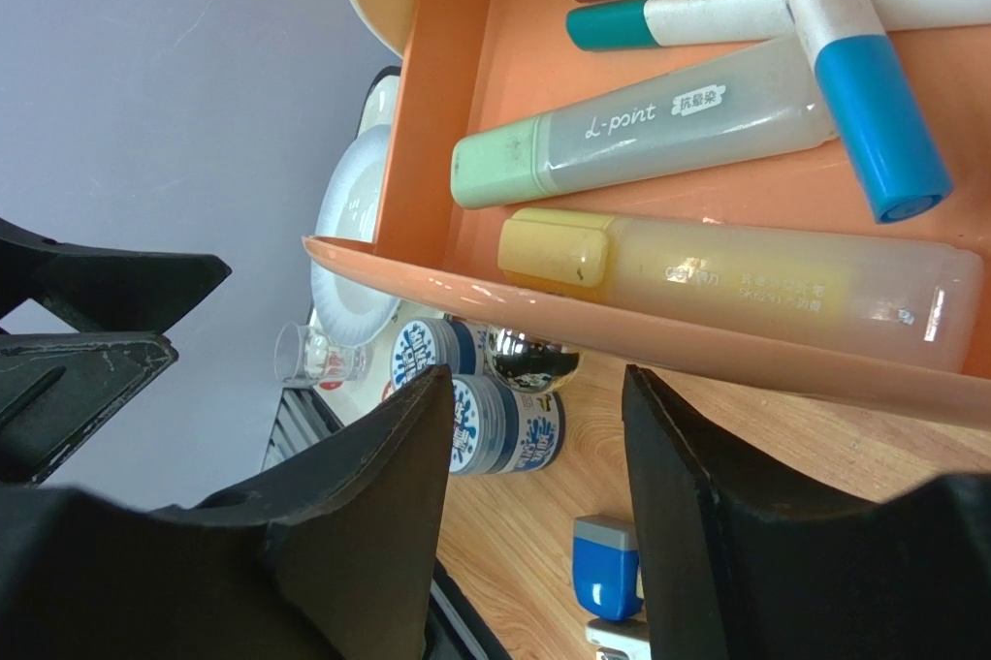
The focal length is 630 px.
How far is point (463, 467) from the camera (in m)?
0.385
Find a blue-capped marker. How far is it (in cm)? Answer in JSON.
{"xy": [879, 123], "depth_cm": 9.6}
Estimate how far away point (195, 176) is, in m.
0.636
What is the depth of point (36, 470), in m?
0.226
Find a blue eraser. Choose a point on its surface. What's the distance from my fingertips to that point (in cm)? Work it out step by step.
Where the fingertips would meet: pixel (535, 381), depth: about 14.9 cm
Blue eraser: pixel (604, 554), depth: about 35.7 cm
Ahead = object depth - fingertip depth = 35.7 - 14.9 = 20.8 cm
Right of the fingertips: about 3.9 cm
Down from the fingertips: about 12.4 cm
Distance = sqrt(ahead^2 + right^2 + down^2) = sqrt(20.8^2 + 3.9^2 + 12.4^2) = 24.5 cm
